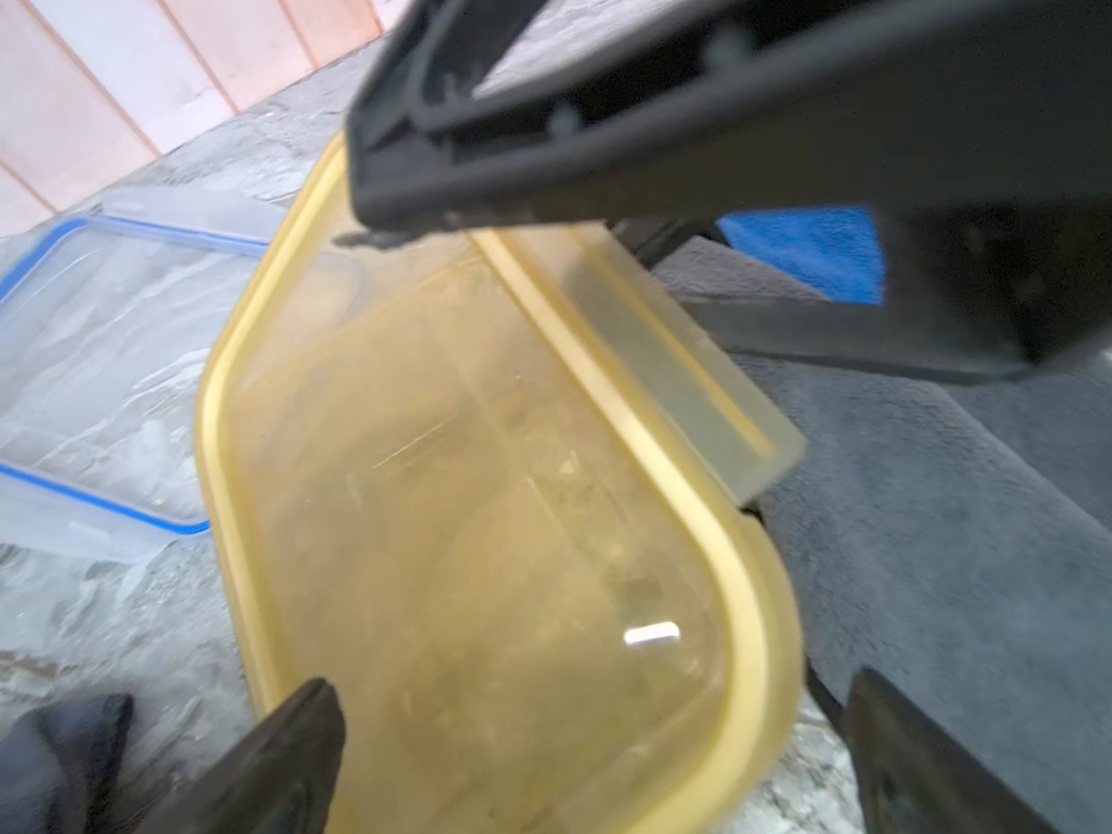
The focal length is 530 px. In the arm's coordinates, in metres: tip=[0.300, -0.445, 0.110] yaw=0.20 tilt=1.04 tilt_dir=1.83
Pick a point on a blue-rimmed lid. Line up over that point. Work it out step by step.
Blue-rimmed lid: pixel (51, 392)
Where the gripper would land: (627, 725)
Offset right in the image ≈ -0.295 m
Offset up in the image ≈ 0.142 m
Image right, in the arm's axes = (cos(yaw), sin(yaw)) = (cos(0.20), sin(0.20)) = (0.980, 0.199)
Image up, in the arm's axes = (-sin(yaw), cos(yaw)) = (-0.199, 0.980)
Move = offset right * image right + offset up * image up = -0.295 * (0.980, 0.199) + 0.142 * (-0.199, 0.980) = (-0.317, 0.080) m
Goal = tip + move = (0.300, -0.445) + (-0.317, 0.080) = (-0.017, -0.365) m
Distance to move = sqrt((-0.317)^2 + 0.080^2) = 0.327 m
Already lined up (within 0.02 m)? 0.327 >= 0.02, so no
